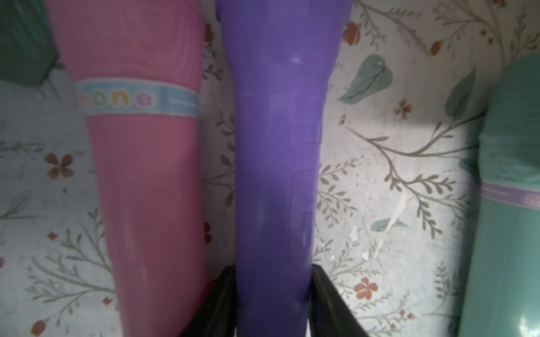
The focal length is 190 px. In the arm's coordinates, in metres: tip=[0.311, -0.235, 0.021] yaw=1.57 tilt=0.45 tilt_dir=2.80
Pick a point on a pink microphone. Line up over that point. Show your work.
Pink microphone: at (130, 45)
Where the gripper would land: (269, 274)
Offset right in the picture ≈ -0.044 m
Offset up in the picture ≈ 0.084 m
Picture right, in the arm's axes = (cos(yaw), sin(yaw)) = (cos(1.57), sin(1.57)) = (0.001, 1.000)
Picture up, in the arm's axes = (-sin(yaw), cos(yaw)) = (-1.000, 0.001)
Move = offset right × picture right + offset up × picture up = -0.044 × (0.001, 1.000) + 0.084 × (-1.000, 0.001) = (-0.084, -0.044) m
Goal = tip + move = (0.311, -0.235) + (-0.084, -0.044) = (0.227, -0.279) m
Length of the move = √((-0.084)² + (-0.044)²) = 0.095 m
Lined up to begin with (within 0.02 m)? 0.095 ≥ 0.02, so no
